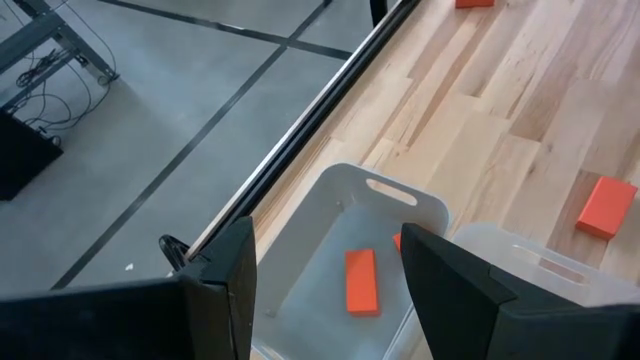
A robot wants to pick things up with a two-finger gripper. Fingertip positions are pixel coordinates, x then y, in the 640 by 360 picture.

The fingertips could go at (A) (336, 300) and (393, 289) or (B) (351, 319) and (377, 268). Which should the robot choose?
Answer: A

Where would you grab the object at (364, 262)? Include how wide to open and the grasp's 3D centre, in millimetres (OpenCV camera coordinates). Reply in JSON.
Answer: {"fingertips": [[340, 287], [389, 283]], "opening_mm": 52, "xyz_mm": [44, 108, 342]}

